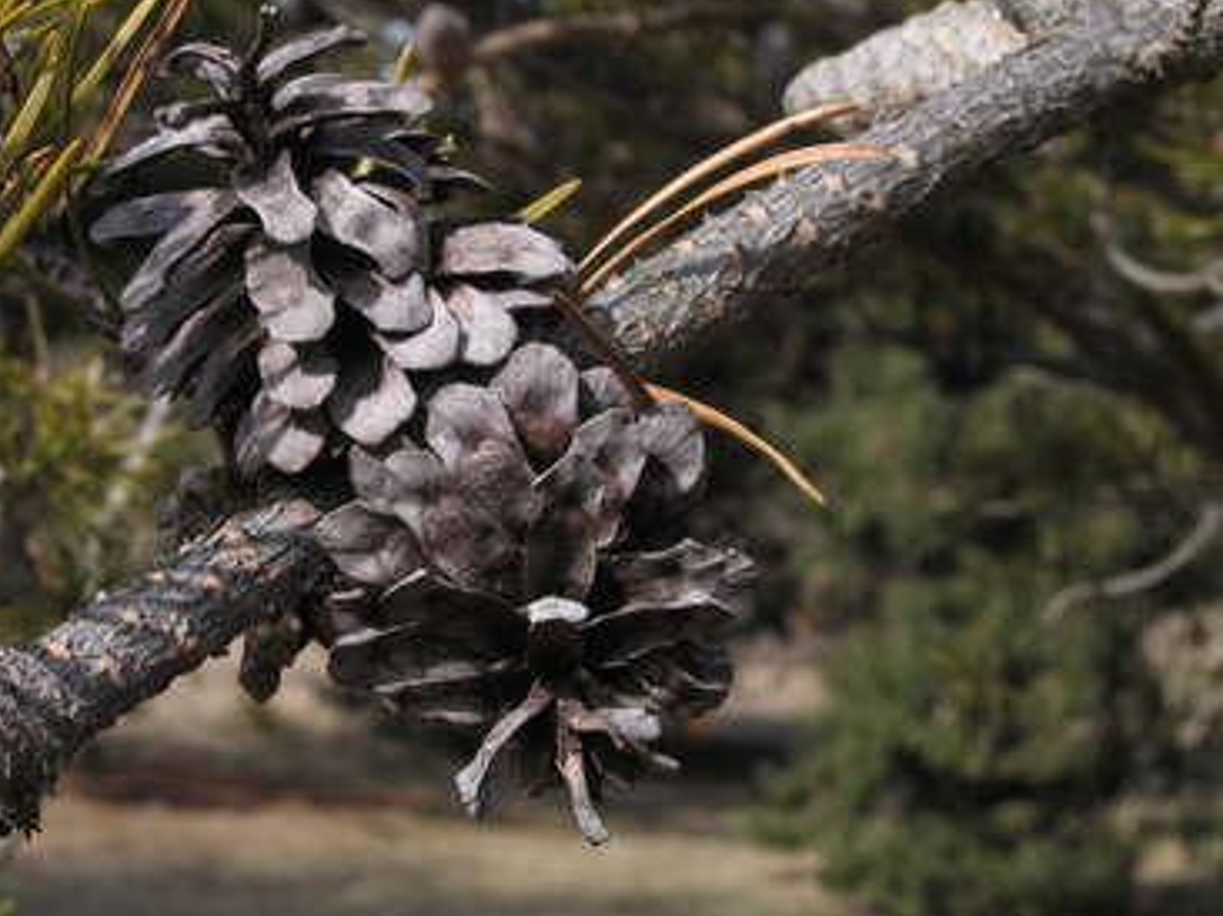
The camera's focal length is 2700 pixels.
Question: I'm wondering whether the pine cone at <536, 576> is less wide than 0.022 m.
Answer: No

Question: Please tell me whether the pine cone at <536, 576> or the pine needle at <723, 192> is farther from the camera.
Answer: The pine needle

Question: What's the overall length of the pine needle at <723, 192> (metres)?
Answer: About 0.036 m

